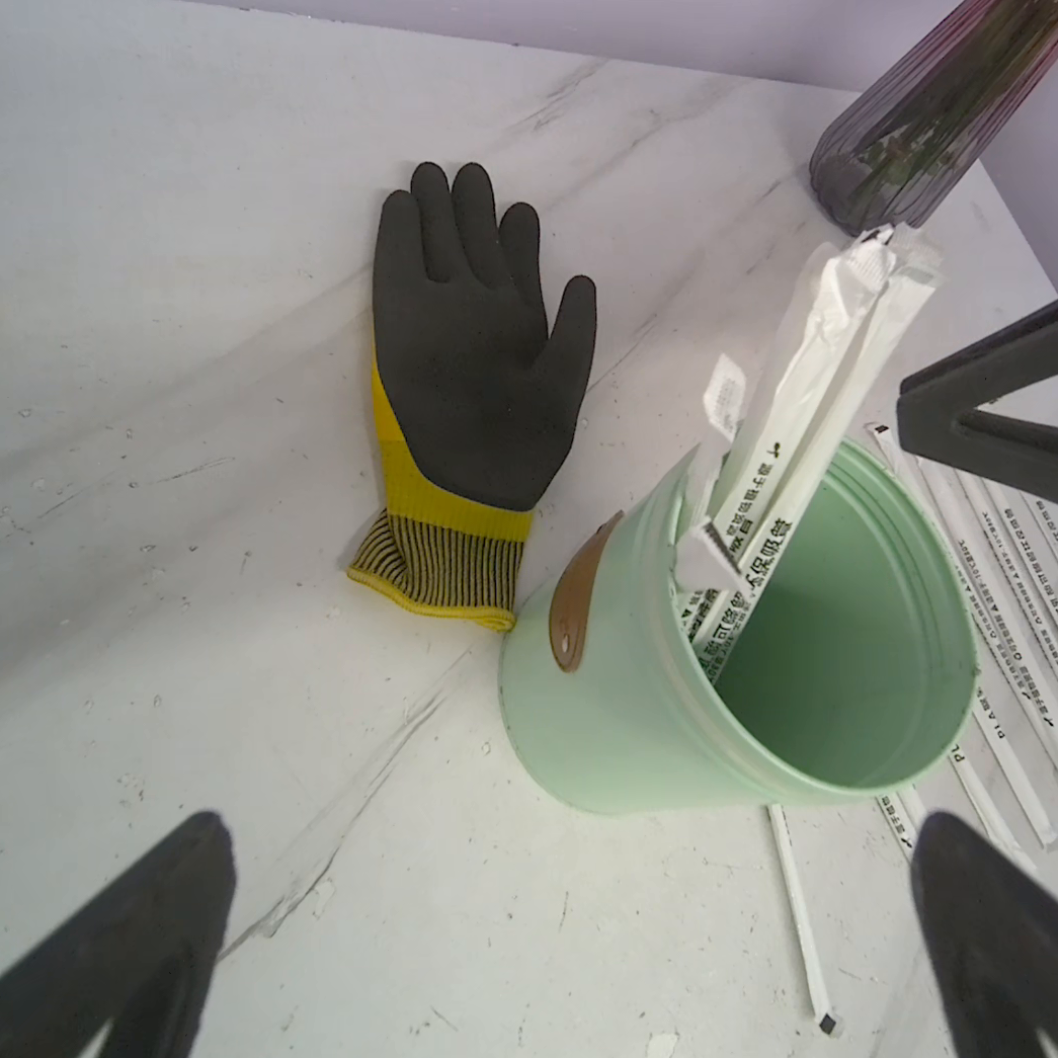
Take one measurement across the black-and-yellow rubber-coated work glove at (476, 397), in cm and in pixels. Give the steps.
Real size: about 22.1 cm
Endpoints: (458, 617), (493, 196)
Size in pixels = sqrt((493 - 458)^2 + (617 - 196)^2) = 422 px
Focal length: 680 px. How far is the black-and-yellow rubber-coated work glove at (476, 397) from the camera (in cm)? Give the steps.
Depth = focal length * real size / size in pixels = 680 * 22.1 / 422 = 35.6 cm
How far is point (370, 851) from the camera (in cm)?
26.0
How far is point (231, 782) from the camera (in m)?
0.25
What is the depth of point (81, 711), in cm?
24.3
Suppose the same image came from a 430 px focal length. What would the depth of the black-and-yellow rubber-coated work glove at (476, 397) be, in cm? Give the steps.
Depth = focal length * real size / size in pixels = 430 * 22.1 / 422 = 22.5 cm
